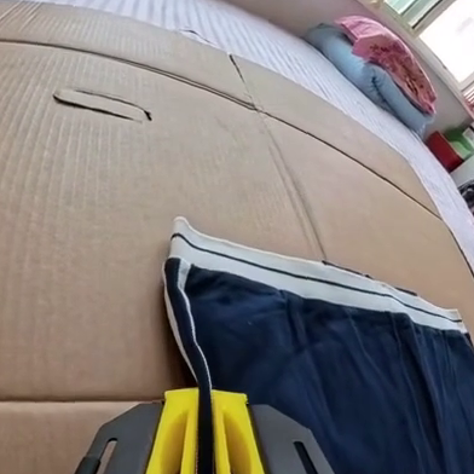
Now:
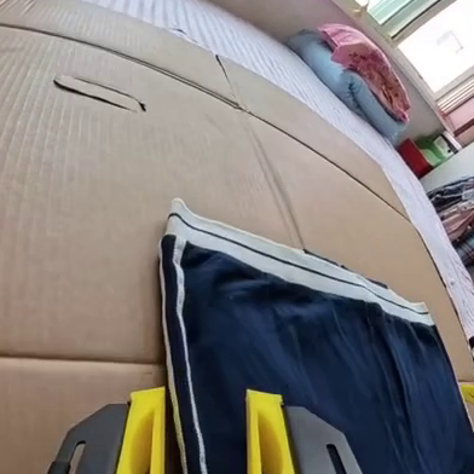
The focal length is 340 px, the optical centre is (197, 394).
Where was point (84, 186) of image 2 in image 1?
[81, 209]
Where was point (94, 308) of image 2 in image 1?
[89, 344]
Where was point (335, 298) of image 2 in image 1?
[357, 311]
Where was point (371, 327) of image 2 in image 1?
[399, 340]
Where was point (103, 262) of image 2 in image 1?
[99, 293]
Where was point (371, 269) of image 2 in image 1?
[399, 274]
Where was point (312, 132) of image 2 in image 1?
[334, 130]
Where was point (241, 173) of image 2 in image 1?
[255, 180]
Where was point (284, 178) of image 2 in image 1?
[303, 182]
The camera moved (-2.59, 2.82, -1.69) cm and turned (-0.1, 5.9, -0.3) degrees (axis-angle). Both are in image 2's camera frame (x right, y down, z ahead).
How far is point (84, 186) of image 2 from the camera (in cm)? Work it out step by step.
Match in image 1: (81, 209)
Lens distortion: too large to triangulate
Estimated depth ~ 28.5 cm
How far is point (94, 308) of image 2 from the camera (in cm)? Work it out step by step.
Match in image 1: (89, 344)
Lens distortion: small
With the camera's turn undone = (89, 344) rotated by (0.1, -5.9, 0.3) degrees = (49, 341)
Parallax in x = 49 - 94 = -45 px
Pixels from centre = 49 - 197 = -148 px
Depth = (focal length * move right - pixels from centre * move ahead) / parallax = (340 * (-2.59) - (-148) * (-1.69)) / (-45) = (-880.6 - 250.12) / (-45) = -1130.72 / (-45) = 25.1 cm
